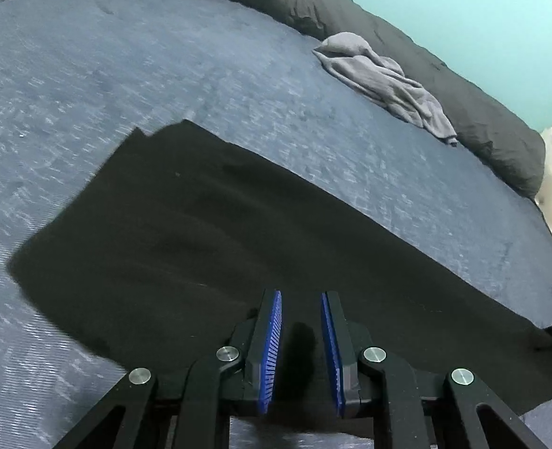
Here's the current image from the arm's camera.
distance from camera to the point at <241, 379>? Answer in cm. Looks like 7.3 centimeters.
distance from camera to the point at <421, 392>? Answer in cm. Looks like 6.4 centimeters.
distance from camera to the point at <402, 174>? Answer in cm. Looks like 45.2 centimeters.
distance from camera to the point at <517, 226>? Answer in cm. Looks like 73.1 centimeters.
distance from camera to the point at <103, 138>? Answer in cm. Looks like 20.6 centimeters.
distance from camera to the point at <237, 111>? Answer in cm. Looks like 33.0 centimeters.
